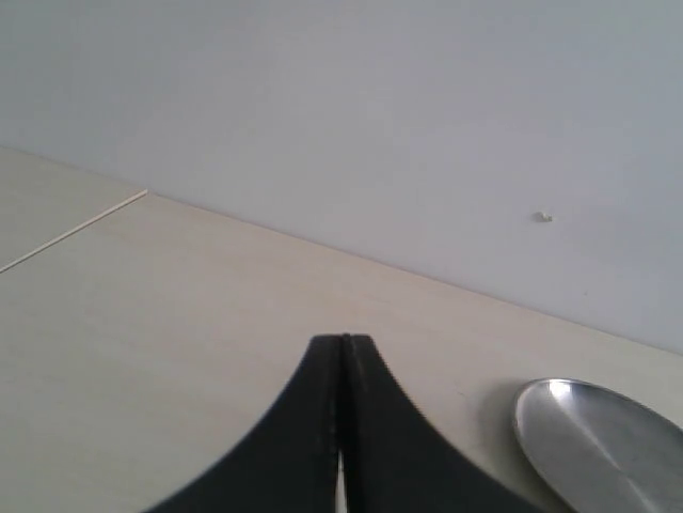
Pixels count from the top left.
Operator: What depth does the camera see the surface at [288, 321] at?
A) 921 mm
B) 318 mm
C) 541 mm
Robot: C) 541 mm
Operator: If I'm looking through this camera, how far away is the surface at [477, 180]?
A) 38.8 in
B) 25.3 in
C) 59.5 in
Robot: B) 25.3 in
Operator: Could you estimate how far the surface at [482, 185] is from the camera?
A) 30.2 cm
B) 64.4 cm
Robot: B) 64.4 cm
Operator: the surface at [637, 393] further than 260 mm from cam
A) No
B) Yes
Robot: B) Yes
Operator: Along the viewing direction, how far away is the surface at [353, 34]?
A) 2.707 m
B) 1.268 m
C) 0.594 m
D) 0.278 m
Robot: C) 0.594 m
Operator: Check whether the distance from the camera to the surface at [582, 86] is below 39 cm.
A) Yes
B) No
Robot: B) No
